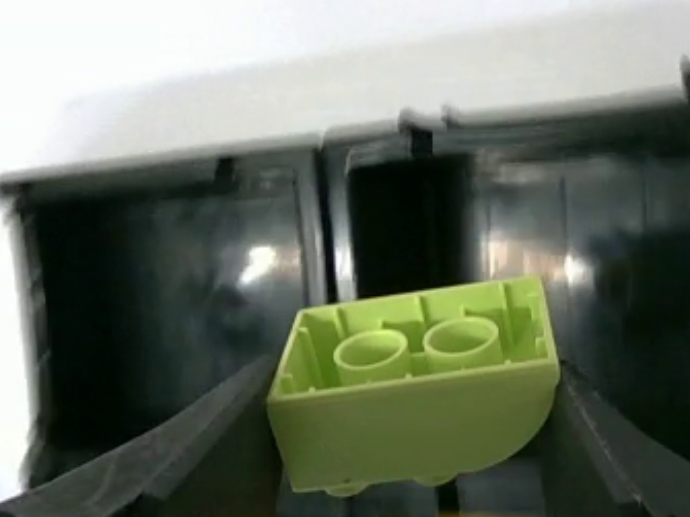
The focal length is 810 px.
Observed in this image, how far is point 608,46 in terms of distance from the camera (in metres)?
0.306

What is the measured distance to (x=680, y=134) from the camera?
229 millimetres

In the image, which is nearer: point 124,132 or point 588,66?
point 588,66

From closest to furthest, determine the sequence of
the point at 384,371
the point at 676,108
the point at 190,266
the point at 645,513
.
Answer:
the point at 645,513 → the point at 384,371 → the point at 676,108 → the point at 190,266

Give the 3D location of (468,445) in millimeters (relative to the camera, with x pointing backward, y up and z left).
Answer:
(-133, -31, -21)

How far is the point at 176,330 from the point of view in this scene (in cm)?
39.4

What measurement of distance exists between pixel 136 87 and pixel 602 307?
0.785 feet

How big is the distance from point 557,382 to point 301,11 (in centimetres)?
27.2

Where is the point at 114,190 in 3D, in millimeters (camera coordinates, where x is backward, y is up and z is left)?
(-308, 25, 84)

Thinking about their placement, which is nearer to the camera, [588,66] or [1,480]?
[588,66]

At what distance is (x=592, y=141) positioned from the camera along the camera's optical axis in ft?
0.778

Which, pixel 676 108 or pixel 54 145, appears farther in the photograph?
pixel 54 145

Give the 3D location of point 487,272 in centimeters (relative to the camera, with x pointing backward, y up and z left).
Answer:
(-32.9, -0.6, -5.9)

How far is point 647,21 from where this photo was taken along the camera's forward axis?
0.299 m

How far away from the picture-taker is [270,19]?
0.367 m

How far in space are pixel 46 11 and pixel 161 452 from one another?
0.370 metres

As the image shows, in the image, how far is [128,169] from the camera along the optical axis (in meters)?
0.305

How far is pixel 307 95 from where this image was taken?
36.0 cm

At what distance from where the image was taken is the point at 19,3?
1.391 ft

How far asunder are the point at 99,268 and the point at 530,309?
296 mm

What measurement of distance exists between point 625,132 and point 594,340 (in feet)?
0.354

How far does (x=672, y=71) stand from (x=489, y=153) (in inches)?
3.81

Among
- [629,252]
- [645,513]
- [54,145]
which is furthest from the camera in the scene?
[54,145]
